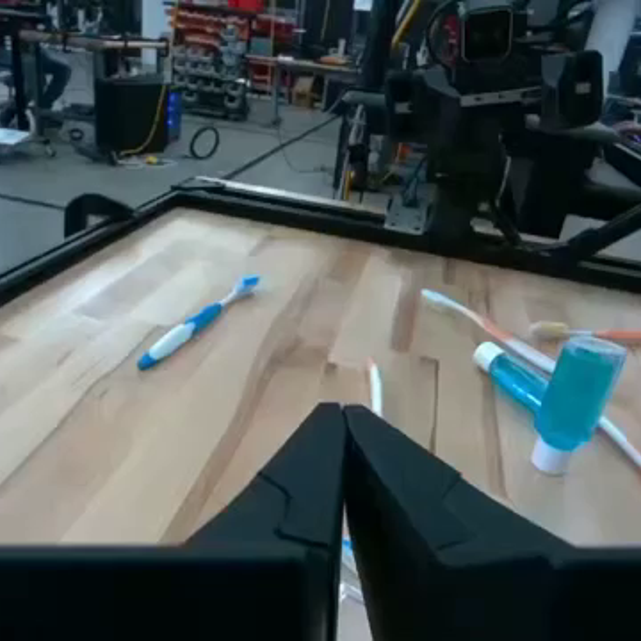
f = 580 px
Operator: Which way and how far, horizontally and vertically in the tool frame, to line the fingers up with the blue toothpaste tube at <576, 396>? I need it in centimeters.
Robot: 12.5 cm to the right, 6.9 cm down
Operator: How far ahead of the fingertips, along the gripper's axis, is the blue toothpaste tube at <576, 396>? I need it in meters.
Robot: 0.148 m
